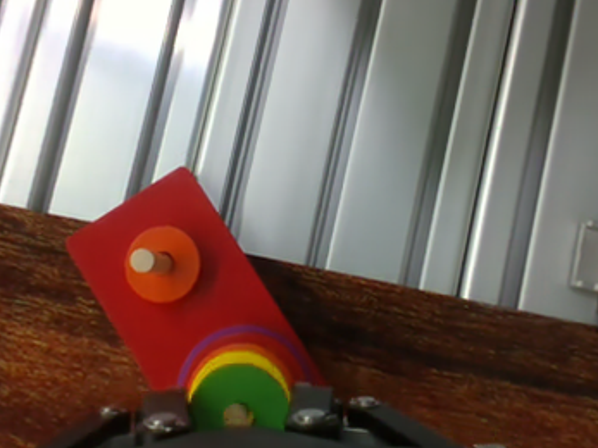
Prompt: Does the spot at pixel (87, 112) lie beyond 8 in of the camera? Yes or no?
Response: yes

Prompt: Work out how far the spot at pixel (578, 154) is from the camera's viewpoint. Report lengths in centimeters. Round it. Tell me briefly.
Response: In camera coordinates, the spot at pixel (578, 154) has a depth of 33 cm.

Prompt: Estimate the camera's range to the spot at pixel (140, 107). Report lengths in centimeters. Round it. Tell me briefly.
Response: The spot at pixel (140, 107) lies at roughly 32 cm from the camera.

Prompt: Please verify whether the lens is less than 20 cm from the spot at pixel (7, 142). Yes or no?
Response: no

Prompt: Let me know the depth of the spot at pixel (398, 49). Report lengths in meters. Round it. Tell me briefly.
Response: Relative to the camera, the spot at pixel (398, 49) sits at a depth of 0.33 m.

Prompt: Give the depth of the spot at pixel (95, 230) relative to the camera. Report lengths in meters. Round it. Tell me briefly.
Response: Seen from the camera, the spot at pixel (95, 230) lies at a depth of 0.30 m.

